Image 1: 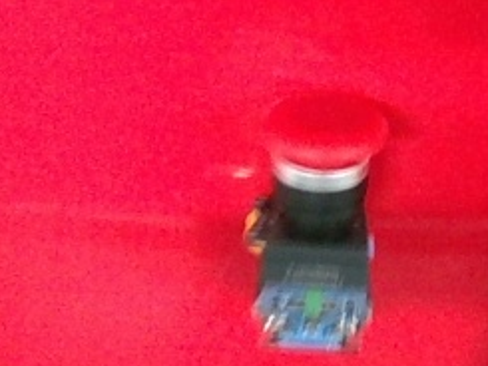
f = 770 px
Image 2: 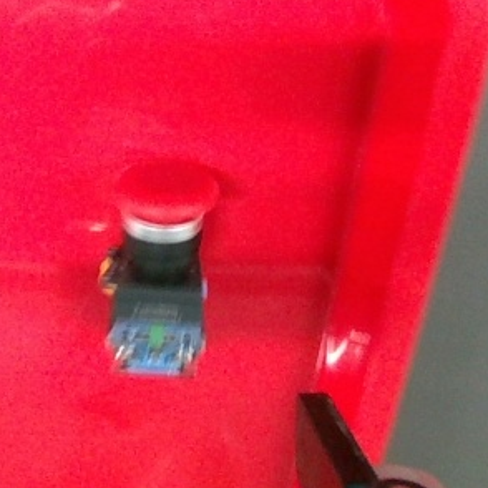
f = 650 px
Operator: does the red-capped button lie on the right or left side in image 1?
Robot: right
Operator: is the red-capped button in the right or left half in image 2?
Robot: left
